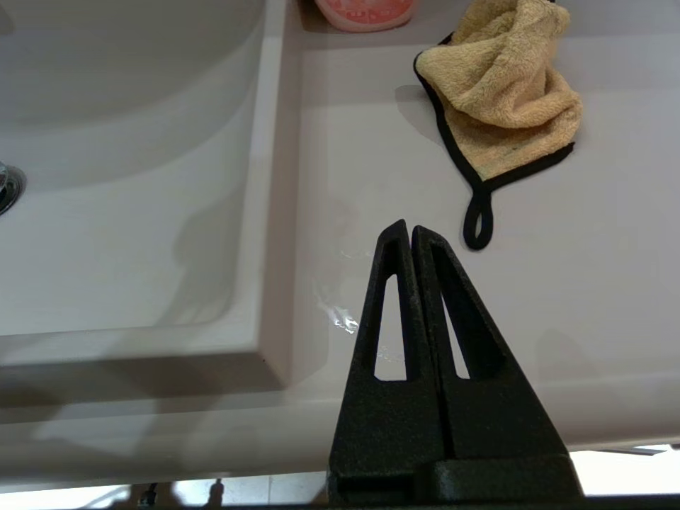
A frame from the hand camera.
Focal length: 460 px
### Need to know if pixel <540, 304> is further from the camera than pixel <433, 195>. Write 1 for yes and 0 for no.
0

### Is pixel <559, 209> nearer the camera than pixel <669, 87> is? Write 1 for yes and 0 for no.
1

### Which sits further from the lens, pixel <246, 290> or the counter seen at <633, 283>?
the counter seen at <633, 283>

